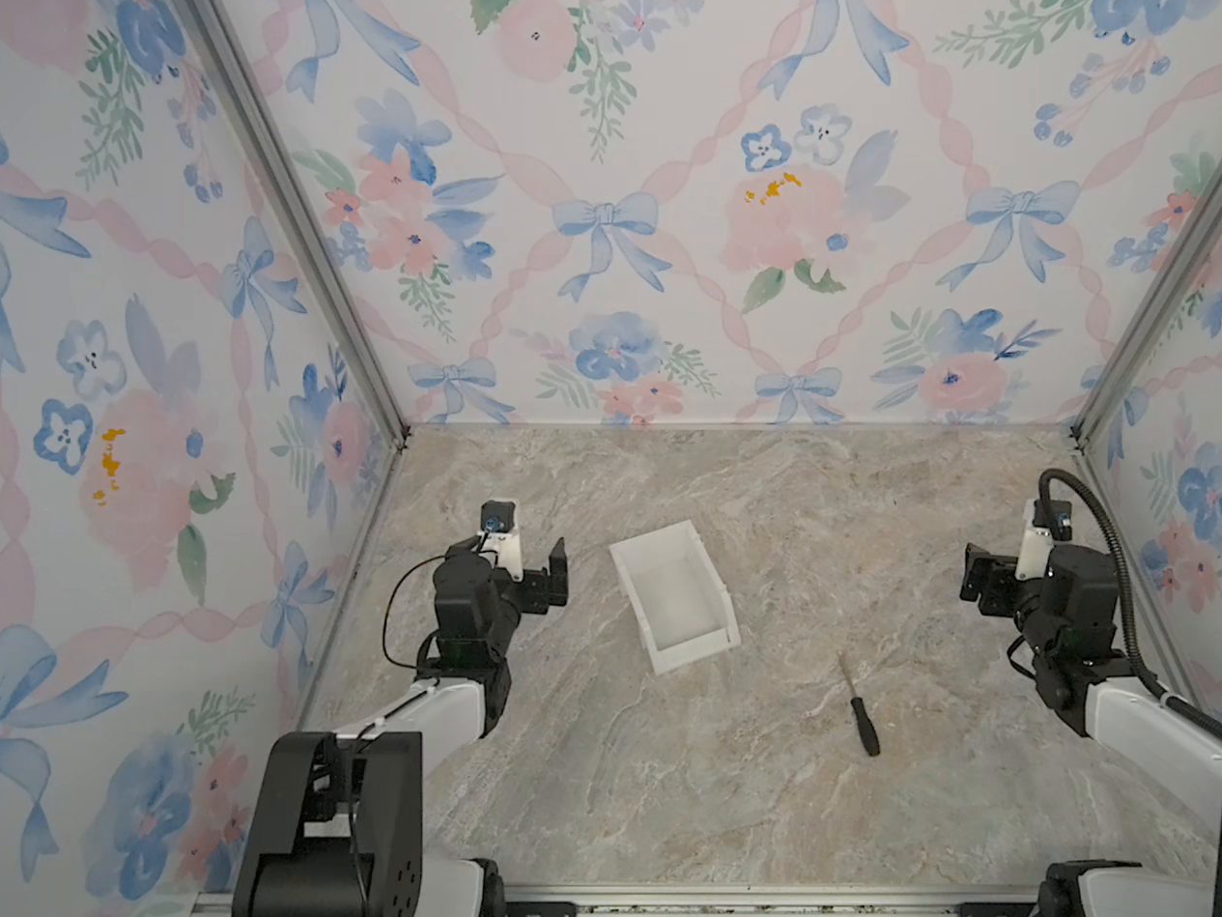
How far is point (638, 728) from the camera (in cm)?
90.5
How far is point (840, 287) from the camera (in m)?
1.055
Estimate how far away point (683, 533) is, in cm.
100.4
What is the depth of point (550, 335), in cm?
112.3
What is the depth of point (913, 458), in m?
1.190
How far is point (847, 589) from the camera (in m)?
1.031
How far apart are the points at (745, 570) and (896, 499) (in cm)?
27.8
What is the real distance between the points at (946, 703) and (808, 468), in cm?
42.6
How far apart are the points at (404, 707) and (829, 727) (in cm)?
53.7
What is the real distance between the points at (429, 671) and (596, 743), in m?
0.265
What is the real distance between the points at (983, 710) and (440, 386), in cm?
95.8
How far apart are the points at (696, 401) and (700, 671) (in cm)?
47.8
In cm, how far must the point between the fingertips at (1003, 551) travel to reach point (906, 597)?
16.7
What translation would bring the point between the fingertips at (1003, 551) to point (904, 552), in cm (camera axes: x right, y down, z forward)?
-7.4, 1.3, 17.3
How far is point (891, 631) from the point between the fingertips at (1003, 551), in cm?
18.8
